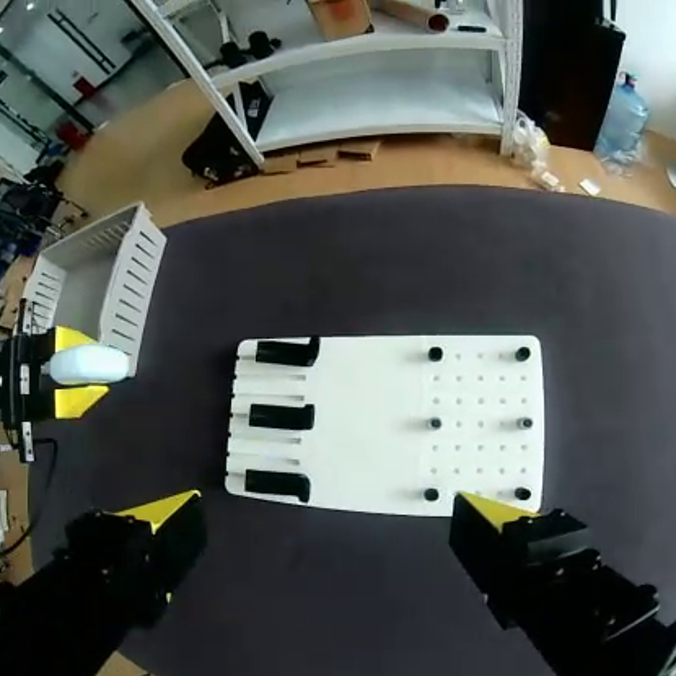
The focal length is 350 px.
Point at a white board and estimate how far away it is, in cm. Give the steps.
Position in the image: (370, 455)
Endpoints: (385, 338), (385, 512)
Apparent size = 512 - 338 = 174 px
Physical size ≈ 15.6 cm
Distance = focal length * physical size / apparent size = 350 * 15.6 / 174 = 31.4 cm
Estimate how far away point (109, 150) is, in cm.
212.2
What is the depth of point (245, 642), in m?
0.29
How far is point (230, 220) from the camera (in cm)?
40.8
